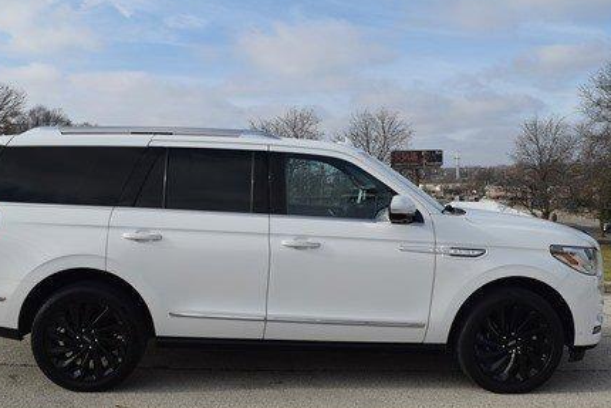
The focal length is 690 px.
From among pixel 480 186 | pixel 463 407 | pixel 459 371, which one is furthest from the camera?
pixel 480 186

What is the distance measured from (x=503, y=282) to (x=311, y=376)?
1632mm

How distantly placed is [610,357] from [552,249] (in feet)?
6.12

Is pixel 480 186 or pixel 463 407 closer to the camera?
pixel 463 407

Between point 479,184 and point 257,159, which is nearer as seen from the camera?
point 257,159

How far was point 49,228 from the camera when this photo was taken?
486 centimetres

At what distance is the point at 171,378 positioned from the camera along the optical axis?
5.22 m

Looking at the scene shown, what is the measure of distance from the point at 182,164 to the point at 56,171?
0.92 m

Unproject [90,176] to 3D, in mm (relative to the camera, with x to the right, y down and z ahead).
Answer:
(-1558, -195, 4985)

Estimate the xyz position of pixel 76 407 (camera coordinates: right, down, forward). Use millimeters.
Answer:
(-1515, 1342, 4551)

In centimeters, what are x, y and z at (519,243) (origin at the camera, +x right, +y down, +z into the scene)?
(155, 29, 501)

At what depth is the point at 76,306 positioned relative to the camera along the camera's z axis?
4.83 metres

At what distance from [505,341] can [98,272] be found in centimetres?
298

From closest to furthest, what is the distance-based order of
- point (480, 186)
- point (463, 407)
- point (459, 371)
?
point (463, 407) < point (459, 371) < point (480, 186)

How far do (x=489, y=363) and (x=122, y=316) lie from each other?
8.72 feet

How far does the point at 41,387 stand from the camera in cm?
493

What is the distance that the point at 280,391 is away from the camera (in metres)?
5.00

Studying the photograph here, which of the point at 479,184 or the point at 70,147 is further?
the point at 479,184

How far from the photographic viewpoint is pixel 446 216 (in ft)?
16.6

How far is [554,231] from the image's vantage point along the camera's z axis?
17.0ft

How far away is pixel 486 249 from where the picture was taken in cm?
499

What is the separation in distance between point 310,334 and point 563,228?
2.12 m

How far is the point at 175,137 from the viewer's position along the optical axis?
5112 mm
